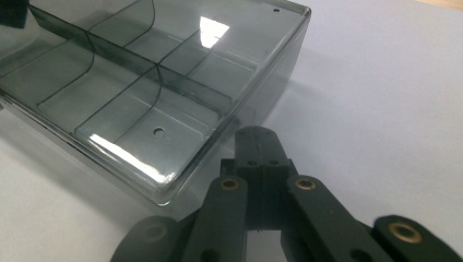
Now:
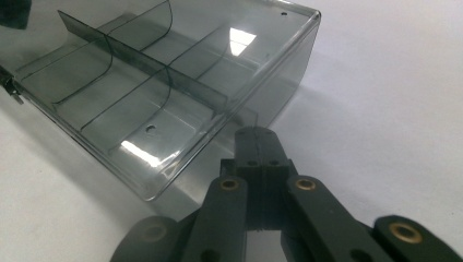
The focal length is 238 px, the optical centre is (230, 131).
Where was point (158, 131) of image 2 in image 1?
moved
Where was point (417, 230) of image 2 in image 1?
on the gripper
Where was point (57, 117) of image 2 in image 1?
moved
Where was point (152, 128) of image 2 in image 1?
moved
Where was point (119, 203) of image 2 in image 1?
moved
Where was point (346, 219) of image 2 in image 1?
on the gripper
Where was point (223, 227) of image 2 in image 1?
on the gripper
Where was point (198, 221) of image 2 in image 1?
on the gripper
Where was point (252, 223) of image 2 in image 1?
on the gripper
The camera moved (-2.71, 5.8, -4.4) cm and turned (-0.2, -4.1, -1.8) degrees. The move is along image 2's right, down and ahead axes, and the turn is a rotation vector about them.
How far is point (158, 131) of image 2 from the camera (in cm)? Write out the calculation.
In image 1: it moved, so can't triangulate
Depth by eye: about 13.7 cm
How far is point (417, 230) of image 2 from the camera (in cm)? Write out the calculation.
In image 1: it moves with the camera, so can't triangulate
Depth by eye: about 5.3 cm
